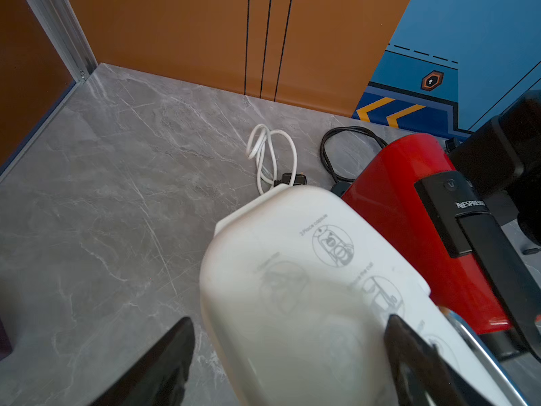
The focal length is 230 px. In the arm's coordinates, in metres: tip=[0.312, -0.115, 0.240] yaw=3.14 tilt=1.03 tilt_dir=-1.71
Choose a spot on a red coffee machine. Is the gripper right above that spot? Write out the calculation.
Red coffee machine: pixel (411, 195)
Where the gripper would land: (291, 328)
Offset right in the picture ~ 0.138 m
Offset up in the picture ~ 0.116 m
Picture right, in the arm's axes = (cos(yaw), sin(yaw)) = (cos(3.14), sin(3.14)) = (-1.000, 0.002)
Picture up, in the arm's axes = (-sin(yaw), cos(yaw)) = (-0.002, -1.000)
Move = offset right * picture right + offset up * picture up = 0.138 * (-1.000, 0.002) + 0.116 * (-0.002, -1.000) = (-0.138, -0.116) m
Goal = tip + move = (0.312, -0.115) + (-0.138, -0.116) = (0.174, -0.231) m
Distance to move = sqrt((-0.138)**2 + (-0.116)**2) = 0.180 m
Lined up (within 0.02 m)? 0.180 >= 0.02, so no
